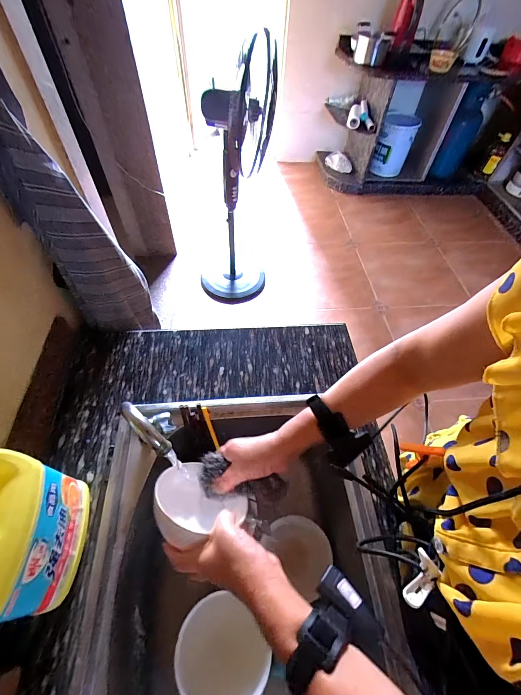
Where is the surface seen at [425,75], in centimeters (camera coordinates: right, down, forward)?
(102.5, -169.0, 188.2)

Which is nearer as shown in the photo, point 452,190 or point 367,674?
point 367,674

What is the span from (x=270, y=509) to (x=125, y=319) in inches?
19.25

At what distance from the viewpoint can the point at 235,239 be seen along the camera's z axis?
1.60 m

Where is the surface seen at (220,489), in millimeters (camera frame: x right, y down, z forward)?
(-60, 211, 452)

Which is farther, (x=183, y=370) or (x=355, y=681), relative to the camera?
(x=183, y=370)

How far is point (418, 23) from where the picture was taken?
1.86 meters

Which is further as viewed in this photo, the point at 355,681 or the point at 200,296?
the point at 200,296

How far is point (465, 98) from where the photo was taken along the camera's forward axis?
2001 millimetres

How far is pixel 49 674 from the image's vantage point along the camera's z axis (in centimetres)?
35.0

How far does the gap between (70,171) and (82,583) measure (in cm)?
74.3

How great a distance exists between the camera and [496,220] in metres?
2.17

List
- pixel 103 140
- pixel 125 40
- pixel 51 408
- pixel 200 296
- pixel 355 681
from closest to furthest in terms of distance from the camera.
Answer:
pixel 355 681, pixel 51 408, pixel 125 40, pixel 103 140, pixel 200 296

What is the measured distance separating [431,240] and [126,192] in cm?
191.1

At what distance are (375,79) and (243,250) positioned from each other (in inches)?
57.02

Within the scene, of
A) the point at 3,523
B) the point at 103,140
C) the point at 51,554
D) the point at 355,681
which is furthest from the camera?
the point at 103,140

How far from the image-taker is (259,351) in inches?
24.60

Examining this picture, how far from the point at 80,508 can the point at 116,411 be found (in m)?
0.17

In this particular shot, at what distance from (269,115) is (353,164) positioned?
150.3 centimetres

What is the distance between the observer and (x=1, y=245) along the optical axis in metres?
0.47

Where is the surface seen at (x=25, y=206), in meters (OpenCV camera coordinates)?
(-0.359, -0.215, 0.463)

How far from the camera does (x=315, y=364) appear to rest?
0.61 metres

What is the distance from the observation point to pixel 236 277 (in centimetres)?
170.0
